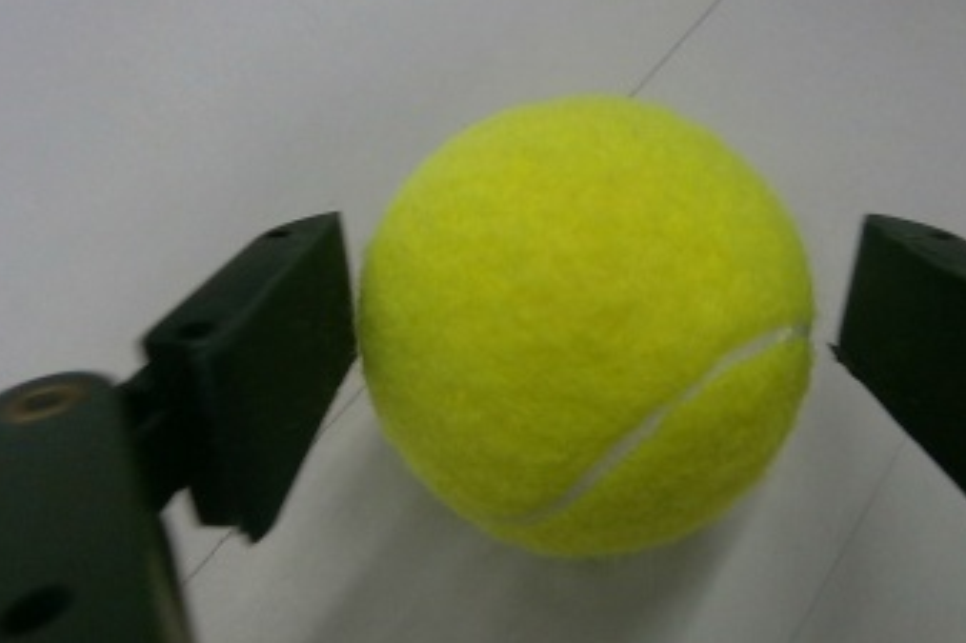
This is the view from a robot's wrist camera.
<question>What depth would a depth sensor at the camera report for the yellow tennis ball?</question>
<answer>6.4 centimetres.</answer>
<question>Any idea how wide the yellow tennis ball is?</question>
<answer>5.7 centimetres.</answer>
